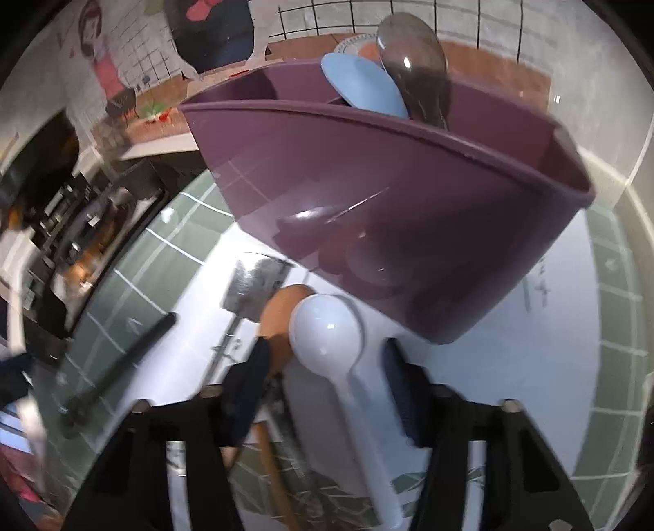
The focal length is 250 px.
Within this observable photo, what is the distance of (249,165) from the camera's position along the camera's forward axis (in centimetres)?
10.5

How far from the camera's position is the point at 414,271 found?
0.300 feet

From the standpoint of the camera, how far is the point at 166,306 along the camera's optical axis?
6.17 inches

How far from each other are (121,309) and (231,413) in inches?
6.25

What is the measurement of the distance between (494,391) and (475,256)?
0.294 feet

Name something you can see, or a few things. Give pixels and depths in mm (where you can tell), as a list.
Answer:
- purple holder [388,204]: 74 mm
- blue spoon [359,85]: 82 mm
- wooden spoon [281,311]: 136 mm
- steel spoon [413,48]
- white plastic spoon [327,326]: 130 mm
- small metal spatula [255,284]: 157 mm

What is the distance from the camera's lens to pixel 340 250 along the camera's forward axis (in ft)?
0.371

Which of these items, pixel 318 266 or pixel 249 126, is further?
pixel 318 266

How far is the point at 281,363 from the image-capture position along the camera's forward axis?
127 mm

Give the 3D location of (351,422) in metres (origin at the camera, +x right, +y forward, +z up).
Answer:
(0.012, 0.109, -0.072)

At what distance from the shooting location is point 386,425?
10.6cm

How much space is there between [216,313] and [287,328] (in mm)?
55

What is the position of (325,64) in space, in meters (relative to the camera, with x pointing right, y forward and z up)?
(0.000, 0.084, 0.097)

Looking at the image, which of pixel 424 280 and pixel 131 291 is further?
pixel 131 291

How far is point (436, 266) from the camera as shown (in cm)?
8.1

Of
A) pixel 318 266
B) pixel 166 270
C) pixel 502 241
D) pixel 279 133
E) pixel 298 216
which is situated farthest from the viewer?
pixel 166 270

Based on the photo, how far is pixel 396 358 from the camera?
0.317 ft

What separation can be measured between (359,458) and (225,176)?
167 mm
